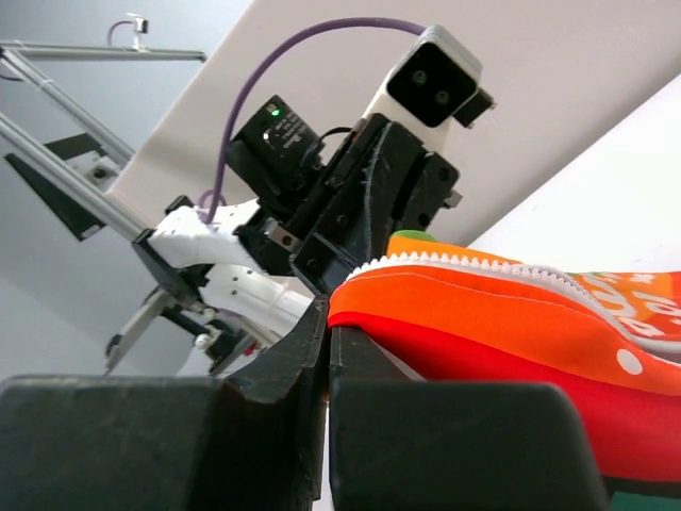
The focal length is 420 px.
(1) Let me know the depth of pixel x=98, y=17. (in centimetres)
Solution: 190.6 centimetres
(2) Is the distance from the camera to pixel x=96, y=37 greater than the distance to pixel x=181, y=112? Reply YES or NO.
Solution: YES
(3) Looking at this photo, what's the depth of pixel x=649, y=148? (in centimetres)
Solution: 56.9 centimetres
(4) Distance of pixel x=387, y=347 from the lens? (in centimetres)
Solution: 11.6 centimetres
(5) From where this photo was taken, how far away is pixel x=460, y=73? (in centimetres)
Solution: 23.3 centimetres
